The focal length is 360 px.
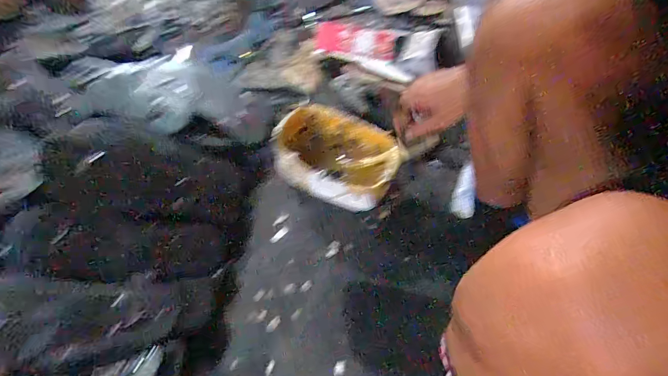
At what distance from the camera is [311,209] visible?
613mm

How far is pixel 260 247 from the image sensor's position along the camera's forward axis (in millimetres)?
586

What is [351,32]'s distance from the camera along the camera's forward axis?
0.870 m

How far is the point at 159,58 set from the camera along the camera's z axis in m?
0.810

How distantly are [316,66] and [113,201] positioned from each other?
470mm

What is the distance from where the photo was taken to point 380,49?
842 mm

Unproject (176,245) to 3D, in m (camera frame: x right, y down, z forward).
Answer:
(-0.235, 0.086, 0.543)

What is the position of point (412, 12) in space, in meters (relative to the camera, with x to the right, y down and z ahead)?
(0.205, -0.456, 0.949)

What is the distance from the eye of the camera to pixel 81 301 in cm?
45.5

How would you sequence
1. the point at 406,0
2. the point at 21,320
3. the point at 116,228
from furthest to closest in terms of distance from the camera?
1. the point at 406,0
2. the point at 116,228
3. the point at 21,320

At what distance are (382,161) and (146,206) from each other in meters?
0.374

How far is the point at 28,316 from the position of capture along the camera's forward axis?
16.56 inches

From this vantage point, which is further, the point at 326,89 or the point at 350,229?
the point at 326,89

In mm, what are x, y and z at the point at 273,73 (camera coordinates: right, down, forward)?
(-127, -239, 765)

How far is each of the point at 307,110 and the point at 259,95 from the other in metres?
0.152

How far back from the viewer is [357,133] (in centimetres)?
61.6

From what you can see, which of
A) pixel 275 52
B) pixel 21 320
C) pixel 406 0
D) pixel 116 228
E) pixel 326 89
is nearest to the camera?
pixel 21 320

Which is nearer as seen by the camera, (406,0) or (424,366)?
(424,366)

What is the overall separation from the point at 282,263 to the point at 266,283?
4.0 cm

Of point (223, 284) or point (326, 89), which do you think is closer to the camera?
point (223, 284)

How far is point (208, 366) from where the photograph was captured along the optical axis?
47.9 cm

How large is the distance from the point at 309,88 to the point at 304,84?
15 millimetres

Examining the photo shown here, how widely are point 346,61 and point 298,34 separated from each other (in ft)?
0.530
